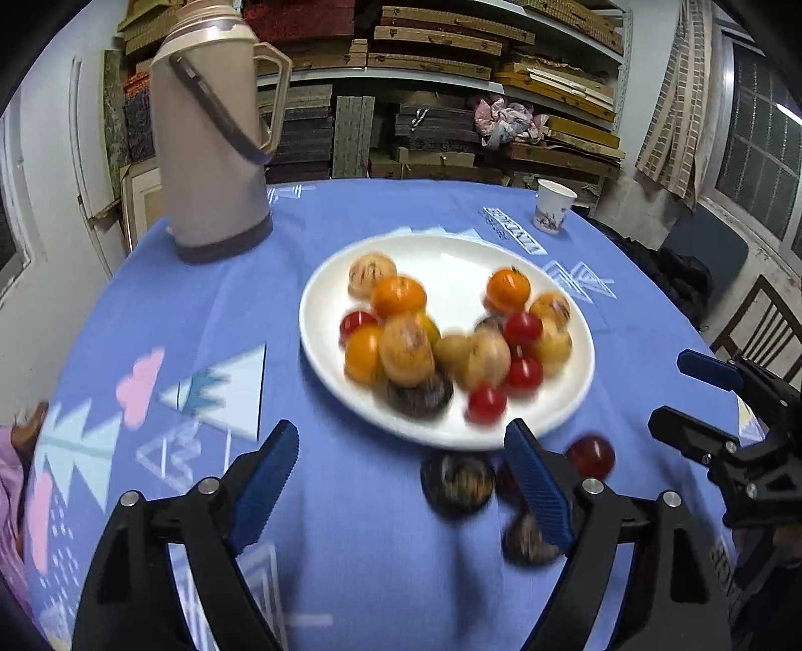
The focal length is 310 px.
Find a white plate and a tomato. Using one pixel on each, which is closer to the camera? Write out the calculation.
White plate: pixel (455, 267), depth ≈ 34.1 cm
Tomato: pixel (485, 401), depth ≈ 19.4 cm
Depths: 19.4 < 34.1
Answer: tomato
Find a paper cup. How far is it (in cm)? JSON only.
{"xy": [555, 200], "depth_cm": 43.5}
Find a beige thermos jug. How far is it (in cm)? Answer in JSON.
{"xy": [215, 145], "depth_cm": 25.4}
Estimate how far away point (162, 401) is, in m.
0.20
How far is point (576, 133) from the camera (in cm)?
107.4
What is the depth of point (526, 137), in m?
1.08
